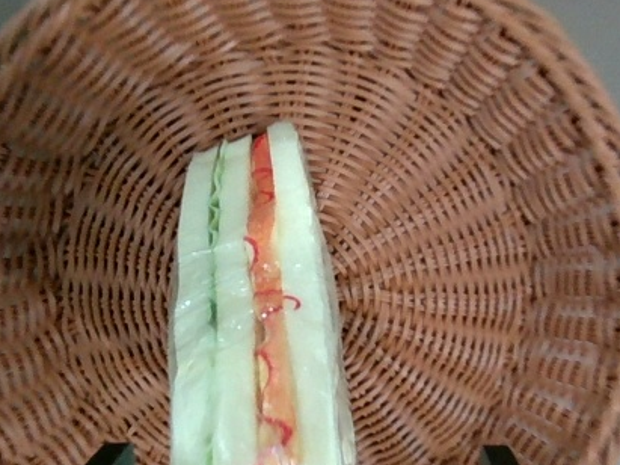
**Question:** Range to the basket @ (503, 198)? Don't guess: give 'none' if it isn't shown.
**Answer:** 260 mm

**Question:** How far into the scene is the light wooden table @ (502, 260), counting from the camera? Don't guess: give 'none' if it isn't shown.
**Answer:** none

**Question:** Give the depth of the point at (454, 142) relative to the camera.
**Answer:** 259 mm

